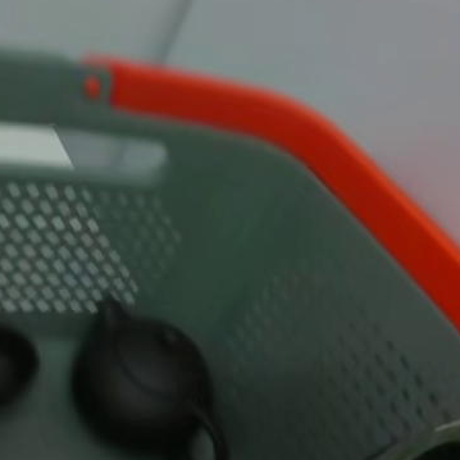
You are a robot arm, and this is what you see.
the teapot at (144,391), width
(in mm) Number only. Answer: 83
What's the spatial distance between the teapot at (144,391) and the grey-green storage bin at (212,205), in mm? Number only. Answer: 105
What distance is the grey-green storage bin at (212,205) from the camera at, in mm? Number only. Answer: 425
